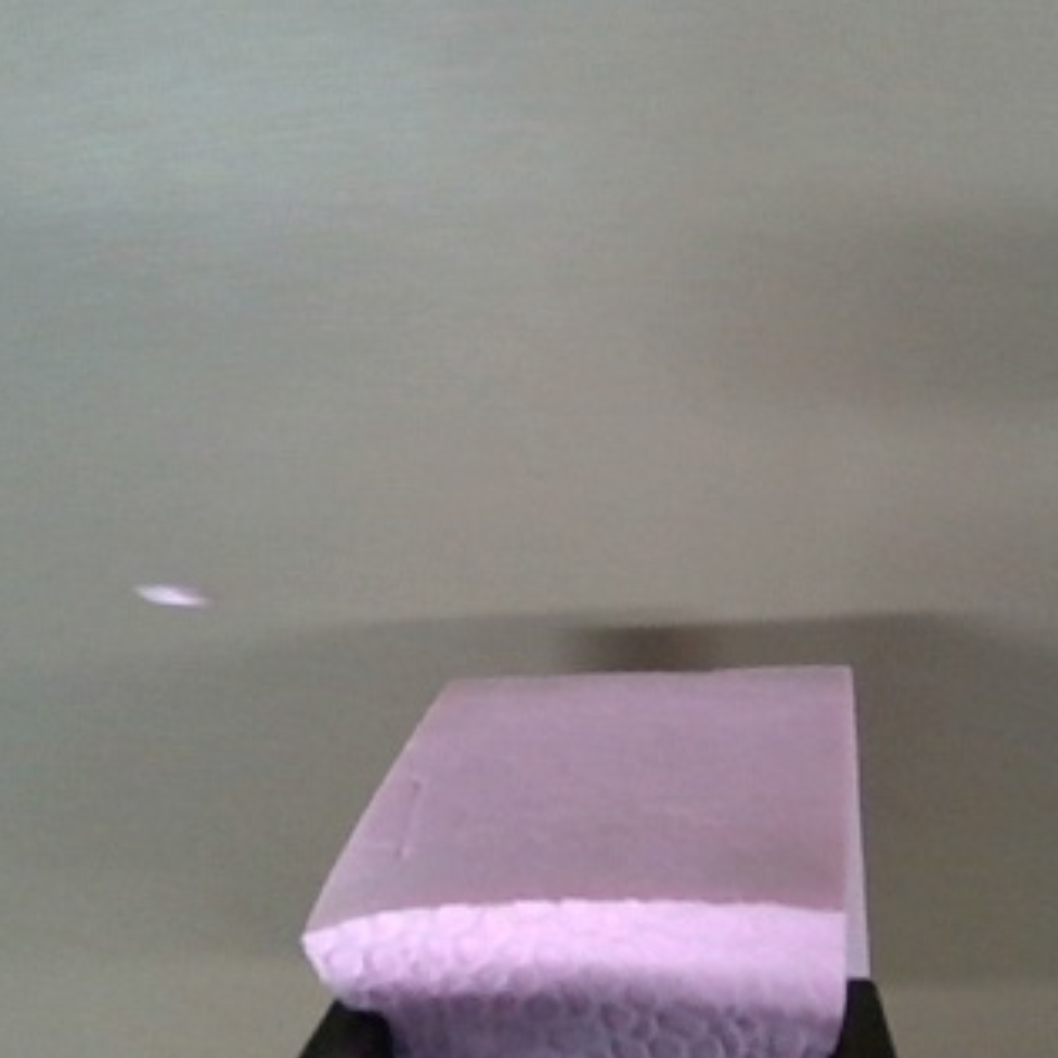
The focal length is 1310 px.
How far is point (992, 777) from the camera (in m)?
0.232
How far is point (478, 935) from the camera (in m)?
0.135
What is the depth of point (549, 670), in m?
0.230
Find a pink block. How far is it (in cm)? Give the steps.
Location: (589, 901)
Endpoints: (381, 1012), (841, 1012)
Apparent span = 841 - 381 = 460 px
True span ≈ 4.9 cm
Distance = focal length * true span / apparent span = 1310 * 4.9 / 460 = 14.0 cm
